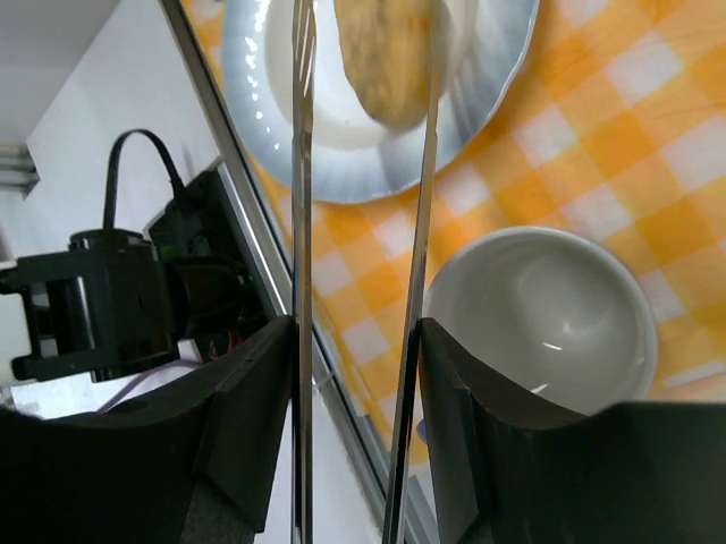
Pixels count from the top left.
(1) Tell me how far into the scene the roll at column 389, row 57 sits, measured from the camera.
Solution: 8.8 in
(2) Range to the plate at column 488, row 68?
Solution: 8.7 in
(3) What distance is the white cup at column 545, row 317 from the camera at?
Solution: 8.8 in
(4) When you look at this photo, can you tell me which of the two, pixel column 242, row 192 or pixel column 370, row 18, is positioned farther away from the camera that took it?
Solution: Pixel column 242, row 192
